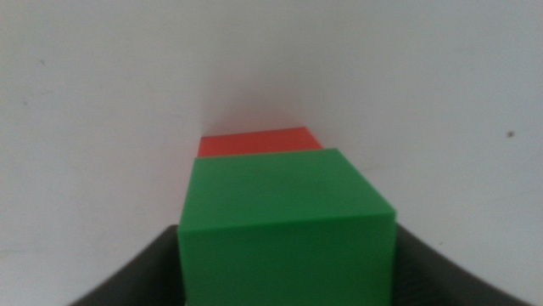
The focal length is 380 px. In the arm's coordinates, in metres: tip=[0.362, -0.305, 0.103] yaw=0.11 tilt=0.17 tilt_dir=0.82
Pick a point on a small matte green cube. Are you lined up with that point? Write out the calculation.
Small matte green cube: at (287, 229)
Where the gripper would land: (287, 247)
Offset right in the picture ≈ -0.003 m
Offset up in the picture ≈ 0.014 m
Picture right, in the arm's axes = (cos(yaw), sin(yaw)) = (cos(0.11), sin(0.11)) = (0.994, 0.110)
Picture up, in the arm's axes = (-sin(yaw), cos(yaw)) = (-0.110, 0.994)
Move = offset right × picture right + offset up × picture up = -0.003 × (0.994, 0.110) + 0.014 × (-0.110, 0.994) = (-0.005, 0.014) m
Goal = tip + move = (0.362, -0.305) + (-0.005, 0.014) = (0.357, -0.291) m
Distance to move = √((-0.005)² + 0.014²) = 0.015 m
Lined up (within 0.02 m)? 0.015 < 0.02, so yes
